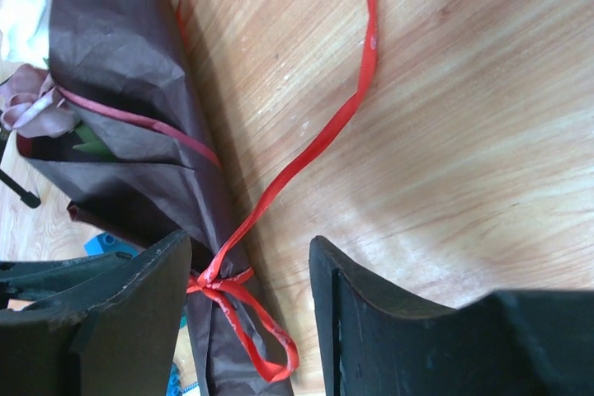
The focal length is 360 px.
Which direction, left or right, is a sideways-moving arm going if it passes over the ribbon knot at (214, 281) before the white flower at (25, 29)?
left
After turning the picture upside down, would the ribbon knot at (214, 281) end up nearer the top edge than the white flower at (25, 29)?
yes
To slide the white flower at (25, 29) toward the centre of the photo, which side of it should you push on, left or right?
left
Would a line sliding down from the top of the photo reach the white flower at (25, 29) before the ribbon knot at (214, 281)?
yes
